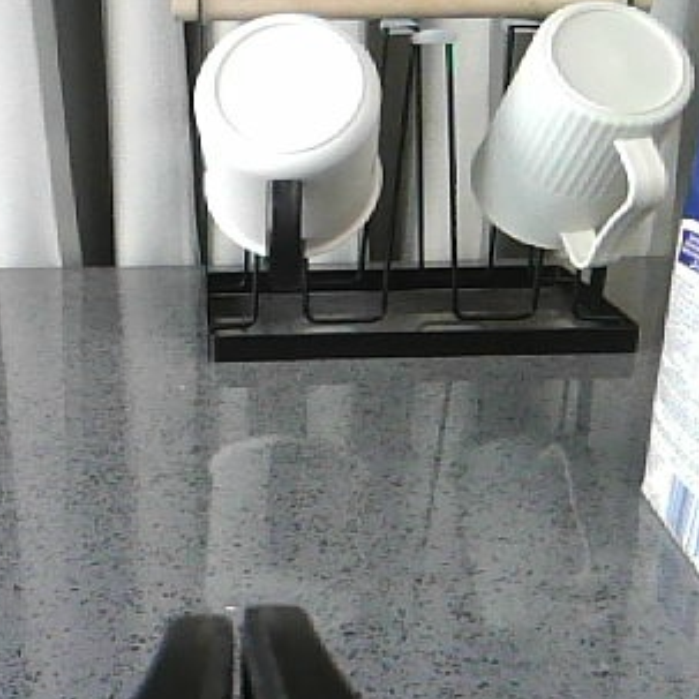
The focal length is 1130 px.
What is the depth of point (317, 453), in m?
0.475
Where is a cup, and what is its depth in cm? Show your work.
Pixel: (568, 164)
Endpoints: (537, 246), (646, 15)
Span in the image = sqrt((646 - 537)^2 + (246 - 15)^2) = 255 px
Real span ≈ 11.7 cm
Depth = focal length * real span / span in the image = 1130 * 11.7 / 255 = 51.8 cm
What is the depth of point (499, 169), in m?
0.564
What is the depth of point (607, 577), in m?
0.377
